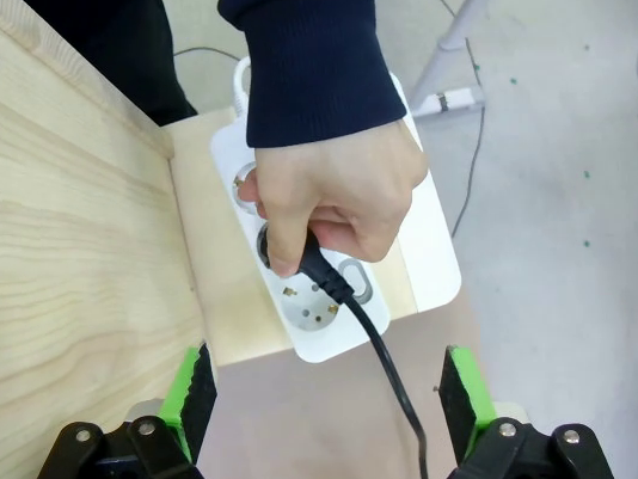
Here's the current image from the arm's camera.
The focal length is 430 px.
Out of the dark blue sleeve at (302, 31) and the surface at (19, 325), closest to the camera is the surface at (19, 325).
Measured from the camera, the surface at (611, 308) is 1305mm away.
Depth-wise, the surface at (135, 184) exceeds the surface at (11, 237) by 131mm.
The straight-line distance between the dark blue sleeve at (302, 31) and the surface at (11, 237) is 133mm.
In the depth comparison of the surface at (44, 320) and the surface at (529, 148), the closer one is the surface at (44, 320).
